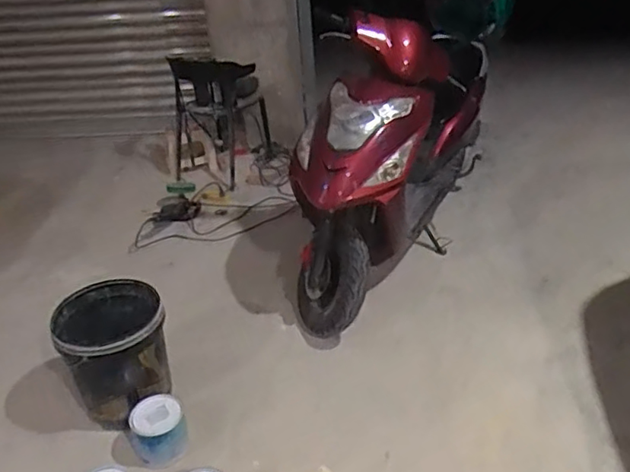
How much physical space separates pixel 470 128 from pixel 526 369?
109.2 cm

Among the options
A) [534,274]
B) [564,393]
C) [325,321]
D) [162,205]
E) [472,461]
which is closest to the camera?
[472,461]

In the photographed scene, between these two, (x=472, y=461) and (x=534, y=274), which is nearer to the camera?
(x=472, y=461)

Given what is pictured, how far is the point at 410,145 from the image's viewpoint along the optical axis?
1908 millimetres

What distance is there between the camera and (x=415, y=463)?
166.3cm

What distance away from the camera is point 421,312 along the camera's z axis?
2.201 metres

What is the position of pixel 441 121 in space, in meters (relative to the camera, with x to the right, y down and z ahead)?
(0.518, -0.467, 2.380)

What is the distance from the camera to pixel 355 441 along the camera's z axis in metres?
1.735

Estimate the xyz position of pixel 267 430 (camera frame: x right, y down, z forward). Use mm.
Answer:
(-140, 579, 1816)

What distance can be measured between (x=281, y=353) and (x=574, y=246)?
50.27 inches

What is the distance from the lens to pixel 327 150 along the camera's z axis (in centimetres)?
189.6

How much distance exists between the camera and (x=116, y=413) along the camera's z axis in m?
1.770

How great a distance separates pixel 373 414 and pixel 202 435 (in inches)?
20.40

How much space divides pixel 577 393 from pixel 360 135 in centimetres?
104.9

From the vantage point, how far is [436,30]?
2.721 metres

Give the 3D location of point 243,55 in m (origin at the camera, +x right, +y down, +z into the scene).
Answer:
(-0.337, -0.852, 2.766)

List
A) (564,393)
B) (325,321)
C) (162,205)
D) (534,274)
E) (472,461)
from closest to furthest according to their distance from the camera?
(472,461) < (564,393) < (325,321) < (534,274) < (162,205)

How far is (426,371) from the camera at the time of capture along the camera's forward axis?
6.446ft

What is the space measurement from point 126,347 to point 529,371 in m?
1.238

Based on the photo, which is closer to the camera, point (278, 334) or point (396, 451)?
point (396, 451)

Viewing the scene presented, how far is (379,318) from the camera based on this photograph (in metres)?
2.214

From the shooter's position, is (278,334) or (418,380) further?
(278,334)

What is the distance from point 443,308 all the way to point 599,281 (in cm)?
61.0
